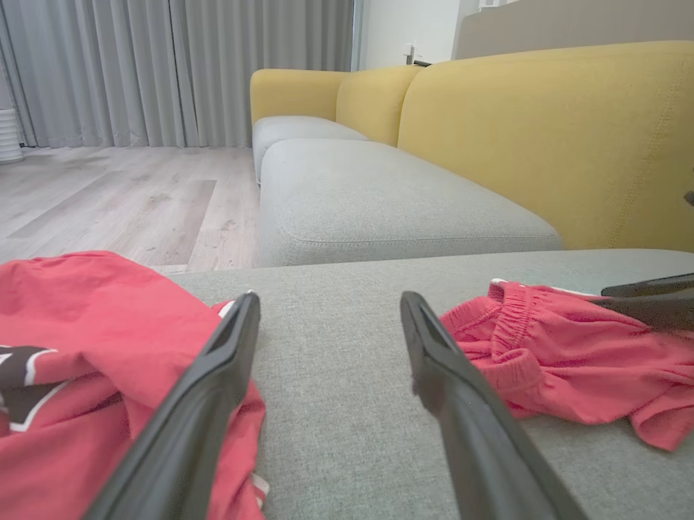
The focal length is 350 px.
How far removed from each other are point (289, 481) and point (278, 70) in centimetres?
289.4

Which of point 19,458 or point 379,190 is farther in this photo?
point 379,190

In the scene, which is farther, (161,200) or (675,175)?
(161,200)

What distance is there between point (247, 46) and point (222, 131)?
76.8 cm

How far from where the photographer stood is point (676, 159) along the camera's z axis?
0.61 m

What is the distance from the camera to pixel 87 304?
21.7 centimetres

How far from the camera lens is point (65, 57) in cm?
278.0

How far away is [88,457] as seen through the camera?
0.387ft

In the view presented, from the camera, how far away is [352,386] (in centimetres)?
21.6

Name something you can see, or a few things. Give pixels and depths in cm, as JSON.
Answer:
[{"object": "pale wood floor", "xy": [81, 196], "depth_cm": 176.7}, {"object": "yellow backrest", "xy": [588, 130], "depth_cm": 70.7}]

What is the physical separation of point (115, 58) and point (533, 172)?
3490mm

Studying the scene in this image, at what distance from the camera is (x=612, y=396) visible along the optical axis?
7.79 inches

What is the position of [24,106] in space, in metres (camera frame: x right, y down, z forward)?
(-2.764, -1.327, 2.821)

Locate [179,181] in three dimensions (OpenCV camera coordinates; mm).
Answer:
(-1025, -481, 2121)

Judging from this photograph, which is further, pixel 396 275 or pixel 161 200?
pixel 161 200

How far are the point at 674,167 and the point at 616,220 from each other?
11.9 centimetres

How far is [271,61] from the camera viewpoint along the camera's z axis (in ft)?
10.52

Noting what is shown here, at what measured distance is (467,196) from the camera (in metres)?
0.75
